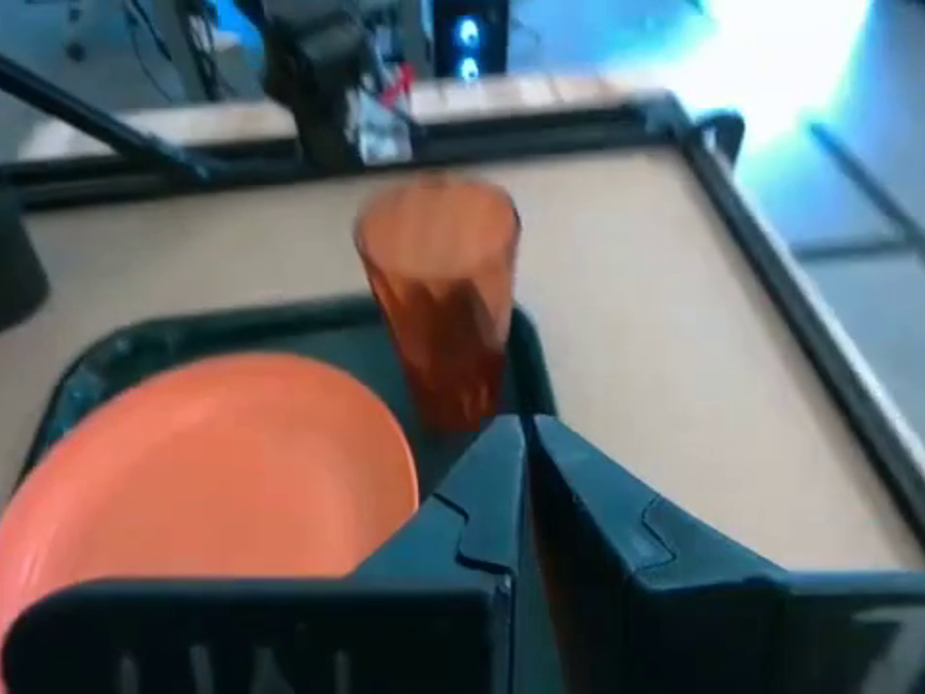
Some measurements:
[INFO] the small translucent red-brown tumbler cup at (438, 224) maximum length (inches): 6.4
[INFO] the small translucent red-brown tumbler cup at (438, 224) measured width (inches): 3.0
